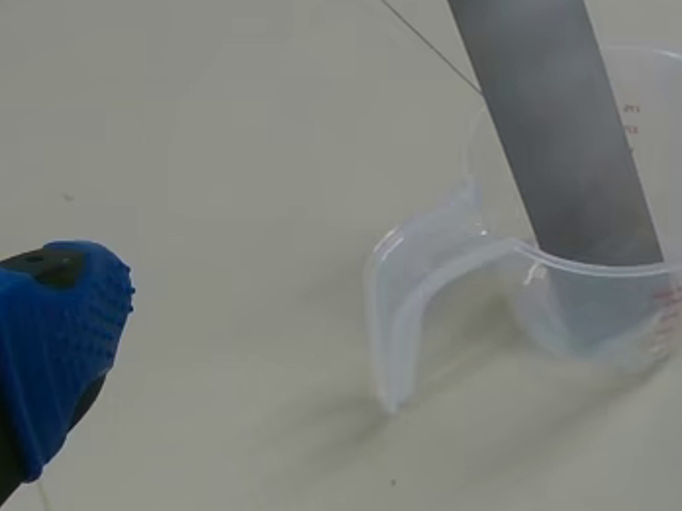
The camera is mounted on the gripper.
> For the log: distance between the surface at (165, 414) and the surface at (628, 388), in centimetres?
About 17.5 cm.
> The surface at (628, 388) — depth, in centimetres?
Maybe 27.7 cm.
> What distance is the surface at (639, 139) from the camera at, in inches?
I'd estimate 10.7 in.
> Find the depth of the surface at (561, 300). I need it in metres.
Roughly 0.248 m.
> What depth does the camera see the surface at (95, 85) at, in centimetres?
Close to 43.0 cm.
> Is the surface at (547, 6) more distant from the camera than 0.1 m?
yes
